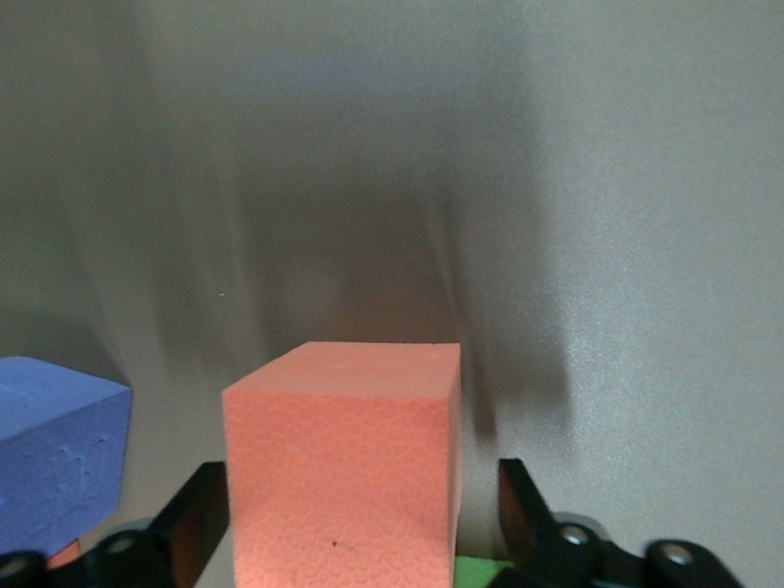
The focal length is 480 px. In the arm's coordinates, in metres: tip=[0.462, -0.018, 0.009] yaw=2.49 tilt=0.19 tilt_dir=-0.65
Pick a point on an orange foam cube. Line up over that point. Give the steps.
Orange foam cube: at (344, 471)
Spot straight below the gripper: (363, 468)
Gap right in the picture ≈ 0.006 m (measured parallel to the ground, though from here the point appears left of the landing spot)
Gap up in the picture ≈ 0.021 m
Picture right, in the arm's axes = (cos(yaw), sin(yaw)) = (cos(2.49), sin(2.49)) = (-0.795, 0.606)
Picture up, in the arm's axes = (-sin(yaw), cos(yaw)) = (-0.606, -0.795)
Move = gap right × picture right + gap up × picture up = 0.006 × (-0.795, 0.606) + 0.021 × (-0.606, -0.795) = (-0.017, -0.013) m
New position = tip + move = (0.462, -0.018) + (-0.017, -0.013) = (0.445, -0.031) m
Length of the move = √((-0.017)² + (-0.013)²) = 0.021 m
Lined up before the move (within 0.02 m)? 0.021 ≥ 0.02, so no
